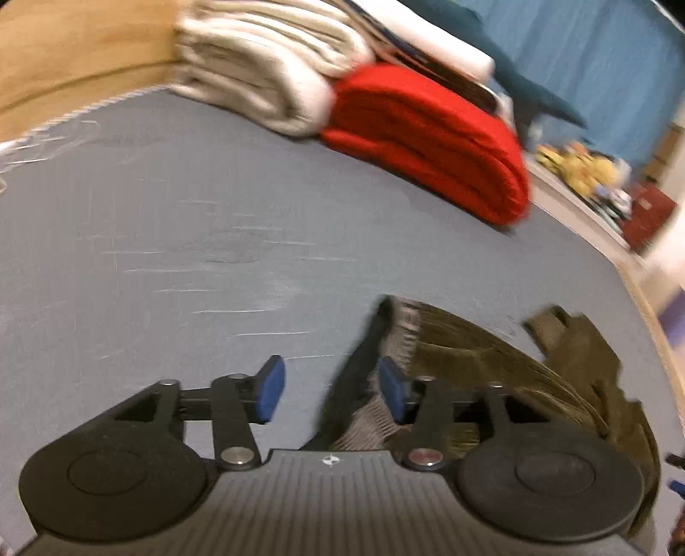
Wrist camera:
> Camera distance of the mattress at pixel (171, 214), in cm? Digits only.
41.3
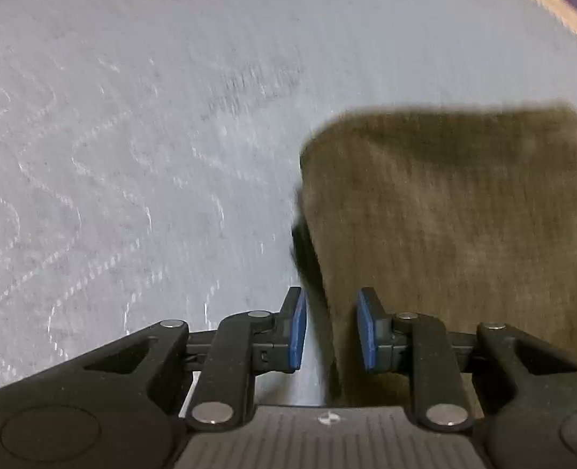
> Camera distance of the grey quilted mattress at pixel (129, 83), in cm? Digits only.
35.3
